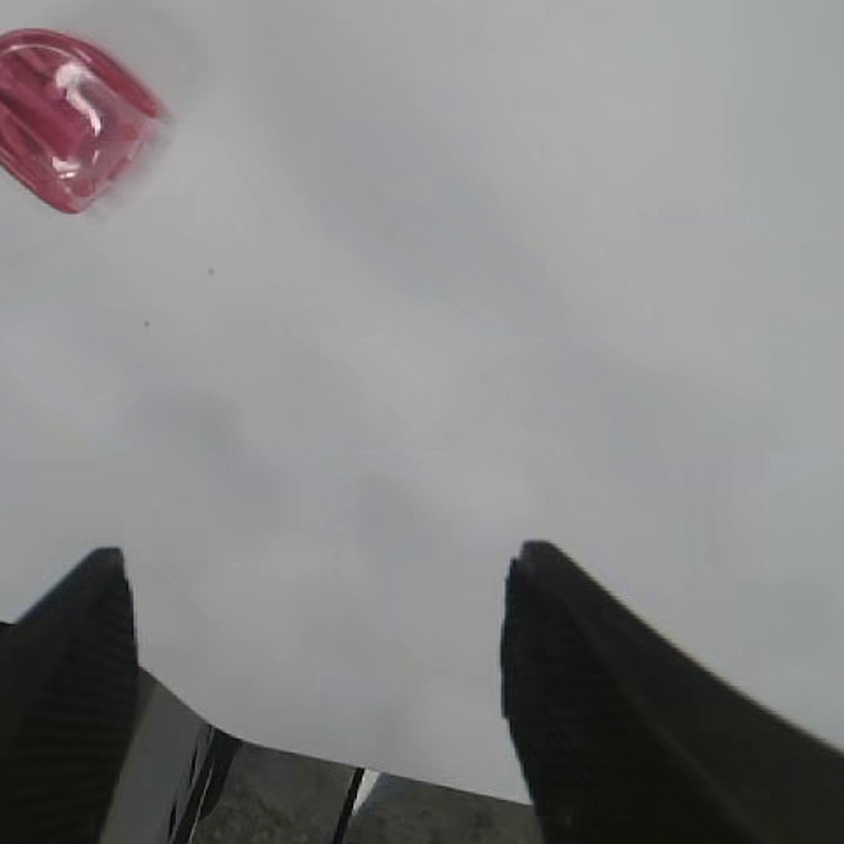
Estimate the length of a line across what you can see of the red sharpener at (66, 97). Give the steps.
Real size ≈ 3.7 cm
Endpoints: (5, 167), (106, 53)
Apparent size = √((106 - 5)² + (167 - 53)²) = 152 px
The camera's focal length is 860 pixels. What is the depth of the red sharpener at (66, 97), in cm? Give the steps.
Distance = focal length × real size / apparent size = 860 × 3.7 / 152 = 20.9 cm
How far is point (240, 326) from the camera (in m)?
0.243
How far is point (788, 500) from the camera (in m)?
0.256
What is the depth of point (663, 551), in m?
0.262
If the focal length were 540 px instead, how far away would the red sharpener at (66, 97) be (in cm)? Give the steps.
Distance = focal length × real size / apparent size = 540 × 3.7 / 152 = 13.1 cm
